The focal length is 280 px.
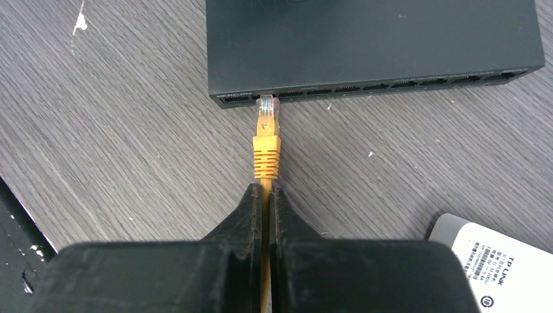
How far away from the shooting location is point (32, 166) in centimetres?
17.0

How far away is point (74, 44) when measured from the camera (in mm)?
177

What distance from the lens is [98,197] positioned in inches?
6.48

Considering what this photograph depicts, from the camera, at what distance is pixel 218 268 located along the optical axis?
3.7 centimetres

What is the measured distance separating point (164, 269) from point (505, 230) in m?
0.175

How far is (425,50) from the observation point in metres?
0.133

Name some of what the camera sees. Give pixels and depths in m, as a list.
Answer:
- plug [265,111]: 0.145 m
- white TP-Link adapter [503,261]: 0.118 m
- switch [372,39]: 0.136 m

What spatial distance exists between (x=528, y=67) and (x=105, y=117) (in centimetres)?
22.3

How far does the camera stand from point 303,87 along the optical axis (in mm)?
137

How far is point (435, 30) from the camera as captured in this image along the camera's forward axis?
0.134m

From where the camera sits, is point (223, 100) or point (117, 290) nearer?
point (117, 290)

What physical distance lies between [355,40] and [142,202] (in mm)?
144

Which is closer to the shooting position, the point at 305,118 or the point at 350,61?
the point at 350,61

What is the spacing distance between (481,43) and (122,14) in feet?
0.663

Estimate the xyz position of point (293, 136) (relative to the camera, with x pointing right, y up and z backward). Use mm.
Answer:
(12, 13, -159)

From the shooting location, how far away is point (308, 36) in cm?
13.9

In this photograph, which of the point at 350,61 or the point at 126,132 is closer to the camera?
the point at 350,61

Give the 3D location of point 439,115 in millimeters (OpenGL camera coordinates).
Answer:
(91, 25, -153)
